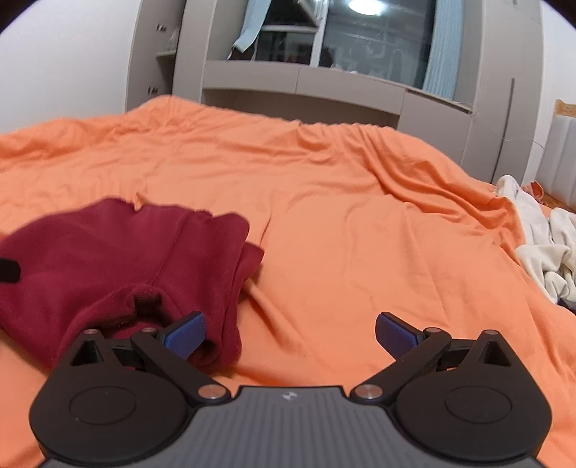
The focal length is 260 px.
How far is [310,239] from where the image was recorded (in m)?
0.370

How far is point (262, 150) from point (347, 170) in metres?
0.253

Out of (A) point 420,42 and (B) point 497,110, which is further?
(A) point 420,42

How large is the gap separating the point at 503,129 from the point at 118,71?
2.650m

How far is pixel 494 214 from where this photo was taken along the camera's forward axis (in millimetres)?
524

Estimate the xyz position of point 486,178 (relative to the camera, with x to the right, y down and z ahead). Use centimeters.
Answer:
(130.4, -47.5, 138.4)

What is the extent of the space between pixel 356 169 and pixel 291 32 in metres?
2.102

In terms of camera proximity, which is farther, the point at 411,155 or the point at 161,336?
the point at 411,155

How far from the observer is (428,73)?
150.8cm

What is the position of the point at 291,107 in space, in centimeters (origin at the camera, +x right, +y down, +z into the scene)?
(-0.1, -98.2, 165.2)

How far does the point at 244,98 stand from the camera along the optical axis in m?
1.691

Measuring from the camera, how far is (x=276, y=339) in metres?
0.201

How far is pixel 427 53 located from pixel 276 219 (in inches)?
100.10

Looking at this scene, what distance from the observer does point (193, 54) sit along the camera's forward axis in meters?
1.431

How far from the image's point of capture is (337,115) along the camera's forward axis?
5.229ft

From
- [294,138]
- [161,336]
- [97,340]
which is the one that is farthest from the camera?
[294,138]

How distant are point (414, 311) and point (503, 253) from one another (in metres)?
0.297

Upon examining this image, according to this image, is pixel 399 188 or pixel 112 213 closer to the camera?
pixel 112 213

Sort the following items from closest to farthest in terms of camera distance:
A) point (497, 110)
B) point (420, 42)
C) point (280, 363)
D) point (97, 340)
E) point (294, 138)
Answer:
point (97, 340)
point (280, 363)
point (294, 138)
point (497, 110)
point (420, 42)

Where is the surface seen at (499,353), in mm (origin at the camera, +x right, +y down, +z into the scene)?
(71, 35, 64)

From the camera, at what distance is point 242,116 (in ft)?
3.254

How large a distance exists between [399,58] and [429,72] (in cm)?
51.5

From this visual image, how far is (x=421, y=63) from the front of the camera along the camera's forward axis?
178.6 centimetres
